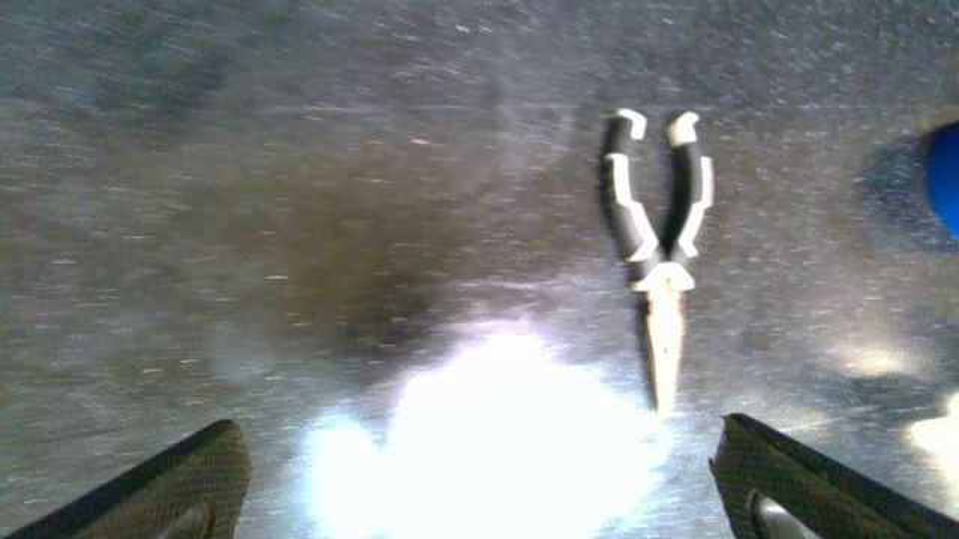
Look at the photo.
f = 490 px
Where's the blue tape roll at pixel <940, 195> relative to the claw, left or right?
right
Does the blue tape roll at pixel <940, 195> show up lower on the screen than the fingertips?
no
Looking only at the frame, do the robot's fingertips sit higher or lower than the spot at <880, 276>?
lower
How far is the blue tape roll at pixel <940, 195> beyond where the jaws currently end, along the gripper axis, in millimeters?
239
